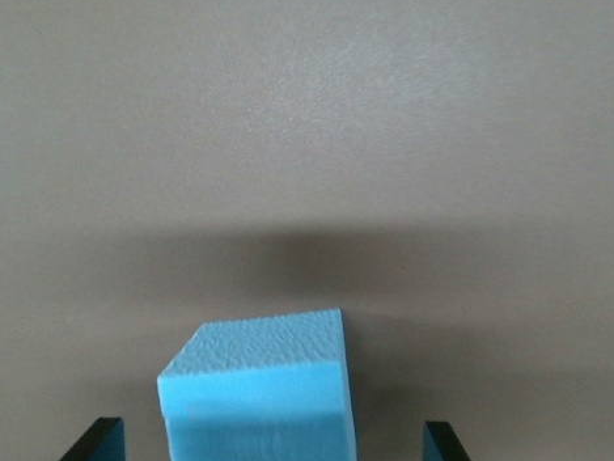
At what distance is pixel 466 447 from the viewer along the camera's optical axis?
0.698ft

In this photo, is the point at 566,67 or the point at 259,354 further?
the point at 566,67

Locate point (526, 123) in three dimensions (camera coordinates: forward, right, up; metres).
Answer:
(0.193, 0.084, 0.041)

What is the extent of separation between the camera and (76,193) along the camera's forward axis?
0.206 m

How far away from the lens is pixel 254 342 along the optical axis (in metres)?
0.173

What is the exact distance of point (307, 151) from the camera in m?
0.199

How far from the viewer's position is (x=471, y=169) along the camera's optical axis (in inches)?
7.75

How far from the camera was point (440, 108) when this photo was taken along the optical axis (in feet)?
0.637

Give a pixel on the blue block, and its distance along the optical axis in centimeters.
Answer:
(261, 443), 14.7 centimeters

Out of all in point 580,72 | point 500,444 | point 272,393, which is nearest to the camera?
point 272,393

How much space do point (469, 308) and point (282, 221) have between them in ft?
0.273

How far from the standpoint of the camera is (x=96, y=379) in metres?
0.217

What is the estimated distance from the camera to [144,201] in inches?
8.07

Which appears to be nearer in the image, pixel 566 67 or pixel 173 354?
pixel 566 67

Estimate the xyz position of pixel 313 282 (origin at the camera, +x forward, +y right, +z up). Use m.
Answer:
(0.207, 0.003, -0.021)

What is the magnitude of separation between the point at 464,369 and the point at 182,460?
0.118m

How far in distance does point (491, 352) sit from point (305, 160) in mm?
109

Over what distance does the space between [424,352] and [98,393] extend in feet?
0.461
